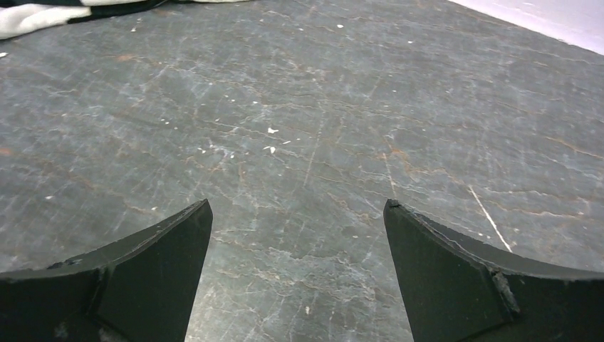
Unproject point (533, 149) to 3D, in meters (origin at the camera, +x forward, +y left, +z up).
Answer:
(0.325, -0.249, 0.024)

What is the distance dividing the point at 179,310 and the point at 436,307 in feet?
0.28

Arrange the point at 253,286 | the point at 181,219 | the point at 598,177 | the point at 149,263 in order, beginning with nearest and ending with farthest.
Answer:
the point at 149,263, the point at 181,219, the point at 253,286, the point at 598,177

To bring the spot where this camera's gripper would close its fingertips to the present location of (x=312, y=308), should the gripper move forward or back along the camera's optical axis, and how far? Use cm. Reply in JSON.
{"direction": "forward", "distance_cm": 9.7}

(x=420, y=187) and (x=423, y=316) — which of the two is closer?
(x=423, y=316)

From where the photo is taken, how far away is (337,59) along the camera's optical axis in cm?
39.4

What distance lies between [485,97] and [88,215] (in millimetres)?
443

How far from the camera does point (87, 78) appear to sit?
14.87 inches

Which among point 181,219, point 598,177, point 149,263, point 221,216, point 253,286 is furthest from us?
point 598,177

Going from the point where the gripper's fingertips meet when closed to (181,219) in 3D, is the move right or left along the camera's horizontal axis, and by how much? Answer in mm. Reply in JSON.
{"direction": "left", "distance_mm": 43}

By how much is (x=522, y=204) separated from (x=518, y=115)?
0.383 ft

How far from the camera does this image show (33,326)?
0.06 meters

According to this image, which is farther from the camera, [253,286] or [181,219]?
[253,286]

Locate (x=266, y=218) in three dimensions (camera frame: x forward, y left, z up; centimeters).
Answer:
(28.5, 3.1, -4.3)

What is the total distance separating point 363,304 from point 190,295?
169mm

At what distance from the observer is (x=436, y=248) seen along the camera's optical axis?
93mm

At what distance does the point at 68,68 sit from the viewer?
385mm

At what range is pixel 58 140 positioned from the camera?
32.9 centimetres

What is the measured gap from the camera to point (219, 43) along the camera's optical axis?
410 mm

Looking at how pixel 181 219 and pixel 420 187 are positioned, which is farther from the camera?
pixel 420 187

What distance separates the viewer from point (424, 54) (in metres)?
0.40

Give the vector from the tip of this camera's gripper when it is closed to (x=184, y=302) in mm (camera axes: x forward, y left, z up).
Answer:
(-35, 42, -32)

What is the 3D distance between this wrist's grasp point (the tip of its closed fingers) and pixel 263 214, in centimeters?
14.4

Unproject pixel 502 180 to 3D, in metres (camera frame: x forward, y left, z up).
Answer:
(0.306, -0.202, -0.009)

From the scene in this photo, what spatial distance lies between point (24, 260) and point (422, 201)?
36.1 cm

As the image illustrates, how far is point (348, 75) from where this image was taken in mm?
379

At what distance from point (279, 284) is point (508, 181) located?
0.806 ft
